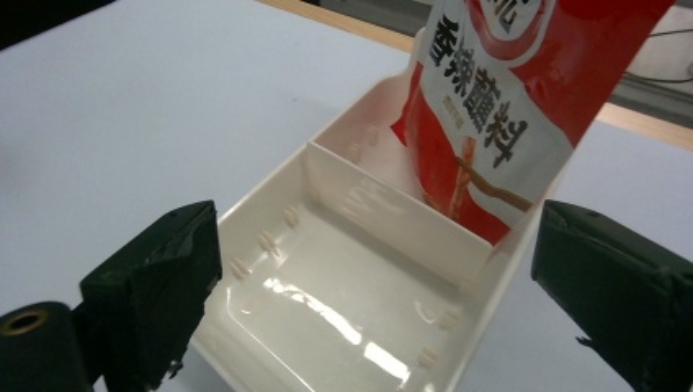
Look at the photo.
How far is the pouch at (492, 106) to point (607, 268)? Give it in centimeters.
12.0 centimeters.
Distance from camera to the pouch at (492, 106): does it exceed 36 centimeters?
No.
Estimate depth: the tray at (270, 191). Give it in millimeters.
228 millimeters.
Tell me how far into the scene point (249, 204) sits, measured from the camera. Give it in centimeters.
21.7 centimeters.
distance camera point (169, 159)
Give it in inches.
12.2 inches.
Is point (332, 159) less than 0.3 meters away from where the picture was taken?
Yes.
